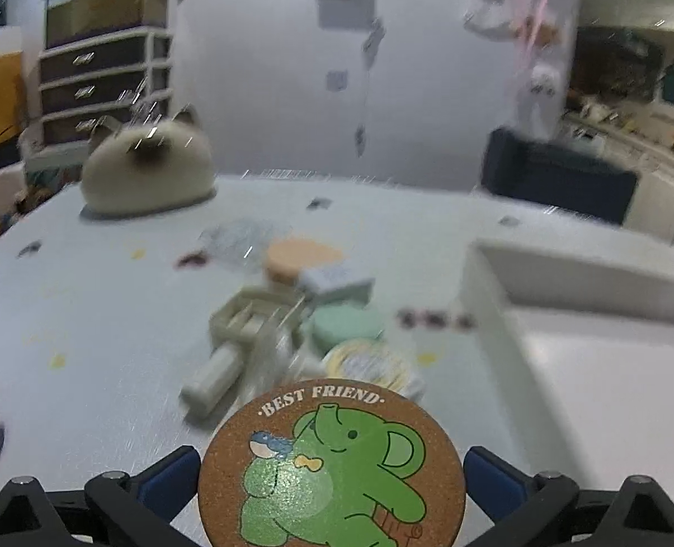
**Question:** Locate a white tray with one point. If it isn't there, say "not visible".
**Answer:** (597, 293)

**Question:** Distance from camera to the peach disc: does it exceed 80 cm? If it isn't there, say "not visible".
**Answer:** no

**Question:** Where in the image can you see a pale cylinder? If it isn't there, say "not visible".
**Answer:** (213, 379)

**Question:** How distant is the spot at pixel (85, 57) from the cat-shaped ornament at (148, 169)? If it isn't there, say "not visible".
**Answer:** Roughly 69.9 cm.

